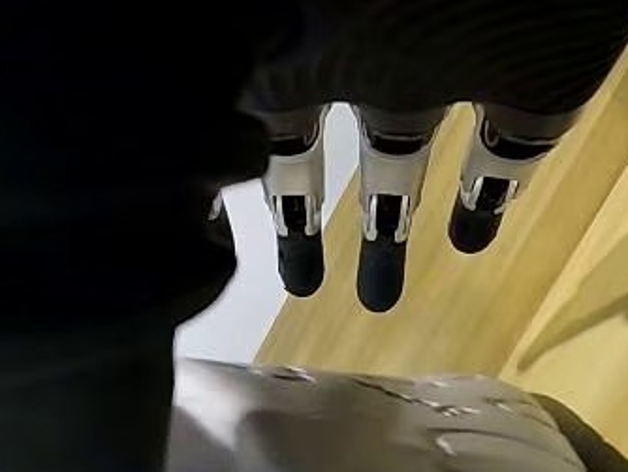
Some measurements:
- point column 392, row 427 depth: 9.3 cm
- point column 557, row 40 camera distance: 6.9 cm
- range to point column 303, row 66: 6.8 cm
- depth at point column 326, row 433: 8.6 cm
